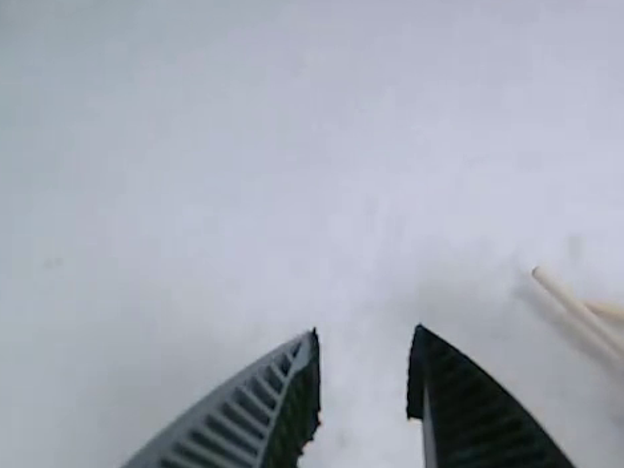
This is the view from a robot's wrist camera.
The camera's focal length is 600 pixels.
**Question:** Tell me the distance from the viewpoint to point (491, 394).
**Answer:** approximately 4.2 inches

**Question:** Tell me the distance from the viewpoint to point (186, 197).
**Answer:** approximately 12.4 inches

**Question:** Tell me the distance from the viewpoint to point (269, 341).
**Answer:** approximately 9.9 inches

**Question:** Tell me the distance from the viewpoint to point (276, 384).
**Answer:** approximately 4.4 inches

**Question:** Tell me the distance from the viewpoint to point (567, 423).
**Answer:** approximately 8.1 inches

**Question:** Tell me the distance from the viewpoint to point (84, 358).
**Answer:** approximately 10.4 inches

